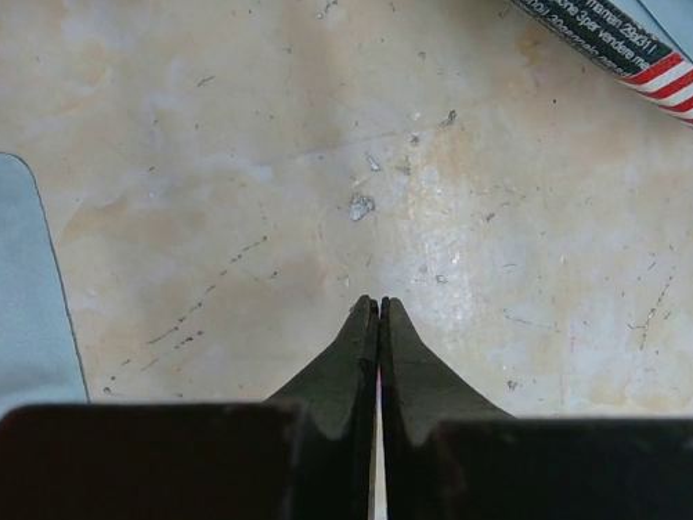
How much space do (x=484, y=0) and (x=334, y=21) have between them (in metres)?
0.053

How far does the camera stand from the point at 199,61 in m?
0.162

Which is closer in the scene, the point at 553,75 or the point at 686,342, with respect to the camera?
the point at 553,75

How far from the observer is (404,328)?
12.0 centimetres

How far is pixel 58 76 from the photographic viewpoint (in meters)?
0.155

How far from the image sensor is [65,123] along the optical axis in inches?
6.18

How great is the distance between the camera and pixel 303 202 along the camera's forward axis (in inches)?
6.90

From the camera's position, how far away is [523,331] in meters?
0.200

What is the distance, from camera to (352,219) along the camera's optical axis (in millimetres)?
180

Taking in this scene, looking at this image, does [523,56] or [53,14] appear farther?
[523,56]

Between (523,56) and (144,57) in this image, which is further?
(523,56)

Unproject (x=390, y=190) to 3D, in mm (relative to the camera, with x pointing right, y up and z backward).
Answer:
(15, 24, -181)

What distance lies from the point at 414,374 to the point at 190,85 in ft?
0.380

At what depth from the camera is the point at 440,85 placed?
0.179 meters

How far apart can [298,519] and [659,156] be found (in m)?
0.215

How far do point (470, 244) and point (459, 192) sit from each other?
0.019 m

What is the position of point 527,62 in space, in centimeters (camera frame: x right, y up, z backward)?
(6.4, 7.0, -18.5)
